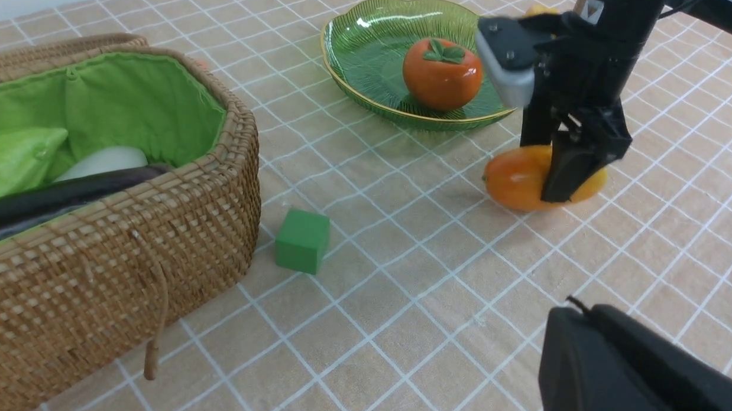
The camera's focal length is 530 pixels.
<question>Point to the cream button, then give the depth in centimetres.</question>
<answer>no cream button visible</answer>
